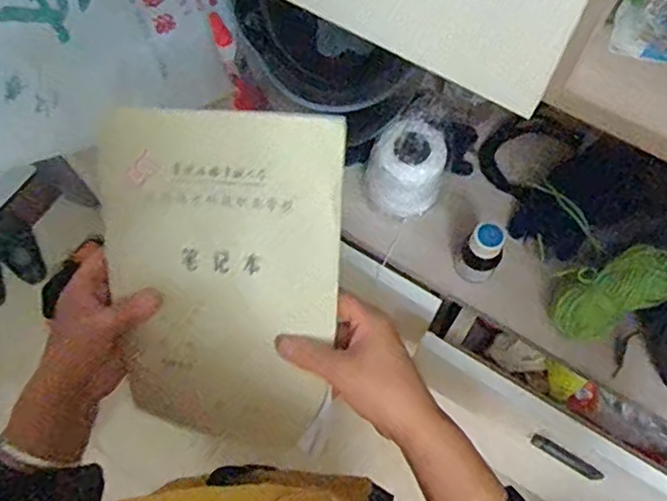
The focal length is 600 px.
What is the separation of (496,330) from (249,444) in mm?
367

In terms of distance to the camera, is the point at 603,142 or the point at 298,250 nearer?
the point at 298,250

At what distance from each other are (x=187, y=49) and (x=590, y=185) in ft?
1.540

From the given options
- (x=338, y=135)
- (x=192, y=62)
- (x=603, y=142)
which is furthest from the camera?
(x=192, y=62)

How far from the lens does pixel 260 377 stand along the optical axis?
1.544 feet

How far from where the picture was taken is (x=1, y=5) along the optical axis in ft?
2.095

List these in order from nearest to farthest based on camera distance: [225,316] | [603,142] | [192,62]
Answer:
[225,316] < [603,142] < [192,62]

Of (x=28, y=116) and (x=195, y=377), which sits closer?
(x=195, y=377)

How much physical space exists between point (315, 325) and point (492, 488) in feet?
0.544

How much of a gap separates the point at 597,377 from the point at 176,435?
52.3cm

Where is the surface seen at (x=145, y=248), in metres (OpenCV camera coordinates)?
(-0.143, -0.002, 0.460)

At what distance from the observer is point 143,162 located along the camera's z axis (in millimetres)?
437

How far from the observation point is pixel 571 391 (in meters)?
0.709

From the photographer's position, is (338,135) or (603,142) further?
(603,142)

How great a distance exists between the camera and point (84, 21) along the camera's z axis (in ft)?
2.200

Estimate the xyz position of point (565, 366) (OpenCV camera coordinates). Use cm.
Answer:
(27.2, 13.6, 70.3)

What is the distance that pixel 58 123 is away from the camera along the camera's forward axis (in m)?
0.669

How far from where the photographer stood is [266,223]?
0.439 metres

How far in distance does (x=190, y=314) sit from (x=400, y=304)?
272 millimetres

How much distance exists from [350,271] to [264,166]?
0.863ft

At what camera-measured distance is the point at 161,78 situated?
690mm

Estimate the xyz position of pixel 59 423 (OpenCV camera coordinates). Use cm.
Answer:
(-21.5, 13.6, 47.5)

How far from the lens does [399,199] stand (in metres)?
0.618
